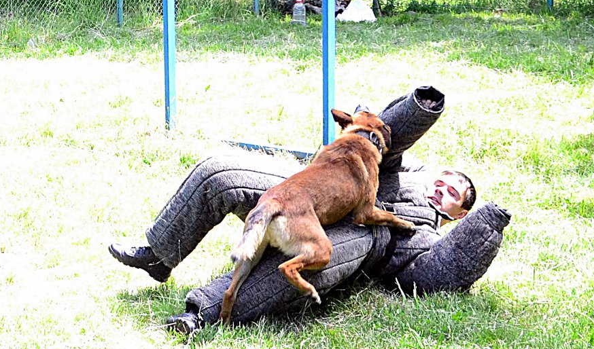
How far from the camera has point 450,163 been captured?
5.99m

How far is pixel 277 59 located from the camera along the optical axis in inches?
372

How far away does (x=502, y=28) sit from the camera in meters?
11.0

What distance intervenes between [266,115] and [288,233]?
409cm

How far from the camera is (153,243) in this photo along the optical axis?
12.3 feet

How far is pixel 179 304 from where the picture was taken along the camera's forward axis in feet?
12.6

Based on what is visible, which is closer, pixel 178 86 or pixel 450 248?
pixel 450 248

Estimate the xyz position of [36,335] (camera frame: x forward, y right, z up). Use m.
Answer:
(3.56, -1.04, -0.64)

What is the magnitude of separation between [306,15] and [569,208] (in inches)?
308

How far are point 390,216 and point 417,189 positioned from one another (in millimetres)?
363

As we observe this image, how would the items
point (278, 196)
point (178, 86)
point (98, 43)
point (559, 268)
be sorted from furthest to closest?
point (98, 43) > point (178, 86) > point (559, 268) > point (278, 196)

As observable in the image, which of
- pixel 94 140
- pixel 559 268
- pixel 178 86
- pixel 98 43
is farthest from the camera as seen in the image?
pixel 98 43

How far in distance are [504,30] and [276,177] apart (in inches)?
306

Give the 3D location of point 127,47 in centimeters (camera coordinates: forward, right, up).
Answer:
(1018, -195, 146)

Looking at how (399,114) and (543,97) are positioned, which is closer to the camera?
(399,114)

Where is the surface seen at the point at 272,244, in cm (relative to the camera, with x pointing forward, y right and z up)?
(332, -9, -26)

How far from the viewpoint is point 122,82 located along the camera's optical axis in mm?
8477

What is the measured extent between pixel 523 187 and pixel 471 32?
560 centimetres

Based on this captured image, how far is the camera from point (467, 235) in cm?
367

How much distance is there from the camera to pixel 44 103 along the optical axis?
7721mm

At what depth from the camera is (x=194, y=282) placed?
4141mm

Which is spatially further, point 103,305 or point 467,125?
point 467,125

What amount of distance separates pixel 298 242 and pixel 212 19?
9217mm
